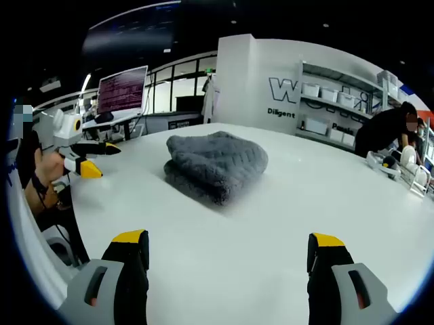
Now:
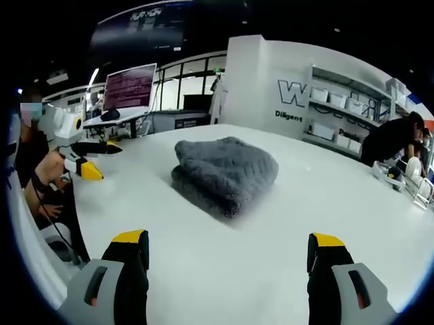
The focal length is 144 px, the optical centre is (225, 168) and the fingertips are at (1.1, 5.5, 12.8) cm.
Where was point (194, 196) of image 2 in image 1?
[186, 186]
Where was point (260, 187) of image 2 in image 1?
[249, 175]
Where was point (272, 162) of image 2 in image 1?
[262, 152]
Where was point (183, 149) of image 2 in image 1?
[174, 144]
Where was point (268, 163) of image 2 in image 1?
[257, 153]
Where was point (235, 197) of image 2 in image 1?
[224, 183]
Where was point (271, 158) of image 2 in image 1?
[260, 148]
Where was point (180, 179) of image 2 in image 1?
[172, 172]
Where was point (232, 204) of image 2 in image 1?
[221, 191]
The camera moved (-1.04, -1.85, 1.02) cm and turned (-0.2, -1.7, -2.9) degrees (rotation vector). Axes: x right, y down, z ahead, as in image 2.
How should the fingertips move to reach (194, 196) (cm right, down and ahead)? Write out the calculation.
Same point in image 1: (186, 186)
Lens distortion: too large to triangulate
Estimated depth ≈ 24.1 cm
Right of the camera = (x − centre x) × depth ÷ focal length = (194 − 225) × 24.1 ÷ 144 = -5.2 cm
Down from the camera = (y − centre y) × depth ÷ focal length = (196 − 168) × 24.1 ÷ 144 = 4.7 cm
Offset = (right, down, depth) − fingertips = (-5.2, 4.7, 24.1) − (1.1, 5.5, 12.8) = (-6.3, -0.8, 11.3) cm
Would closing now pinch that exact spot? no
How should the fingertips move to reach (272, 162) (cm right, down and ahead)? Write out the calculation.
Same point in image 1: (262, 152)
Lens distortion: small
Corrected for the turn = (262, 152) rotated by (0.2, 1.7, 2.9) degrees = (267, 153)
Parallax in y = 153 − 162 = -9 px, too small to triangulate
Estimated depth ≈ 28.8 cm
Right of the camera ≈ 9.9 cm
Down from the camera ≈ -1.4 cm
Offset = (right, down, depth) − fingertips = (9.9, -1.4, 28.8) − (1.1, 5.5, 12.8) = (8.8, -6.9, 16.0) cm
Would closing now pinch that exact spot? no
